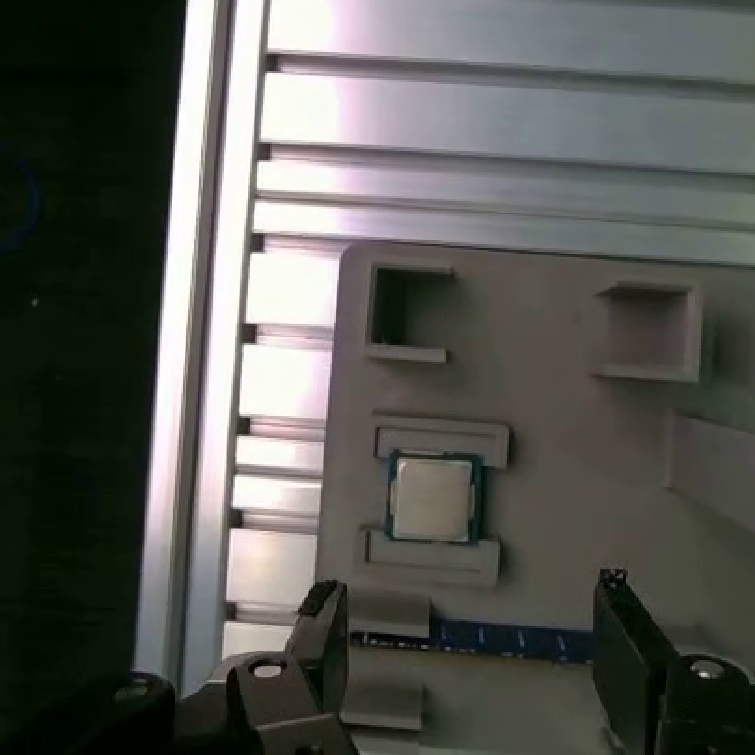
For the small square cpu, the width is 3.7cm.
